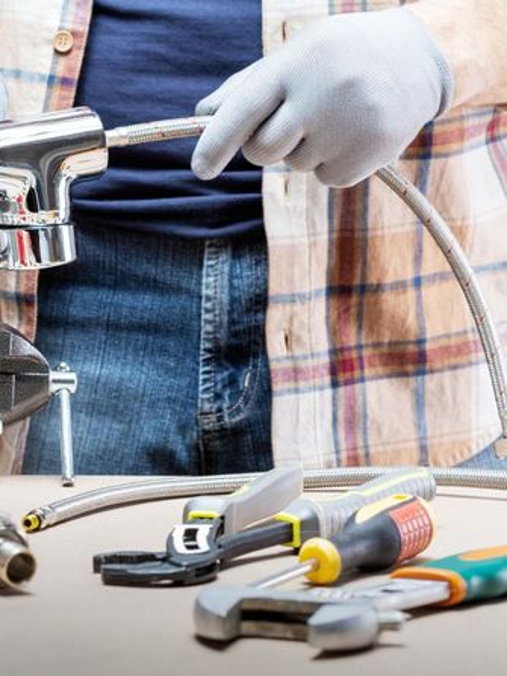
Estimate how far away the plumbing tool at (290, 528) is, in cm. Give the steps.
Edges: (104, 584), (424, 469)
Physical size parallel to the image plane ≈ 14.7 cm
Apparent size = √((424 - 104)² + (584 - 469)²) = 340 px
Focal length ≈ 2680 px
Depth = focal length × physical size / apparent size = 2680 × 14.7 / 340 = 115.9 cm
